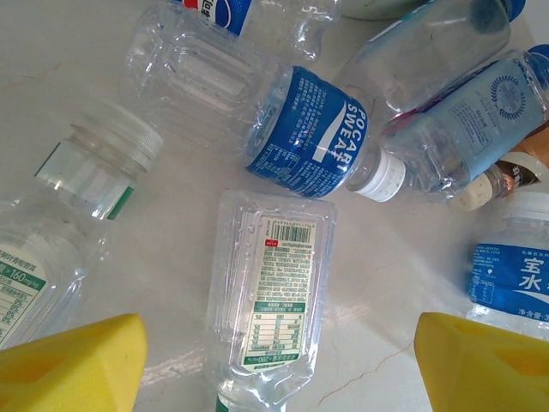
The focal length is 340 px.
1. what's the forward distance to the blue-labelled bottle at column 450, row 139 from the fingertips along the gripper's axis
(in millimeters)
129 millimeters
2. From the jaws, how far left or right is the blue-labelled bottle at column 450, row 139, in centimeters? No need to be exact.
Right 10 centimeters
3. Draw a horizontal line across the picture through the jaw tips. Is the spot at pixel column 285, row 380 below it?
Yes
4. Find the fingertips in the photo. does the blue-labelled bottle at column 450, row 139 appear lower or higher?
Higher
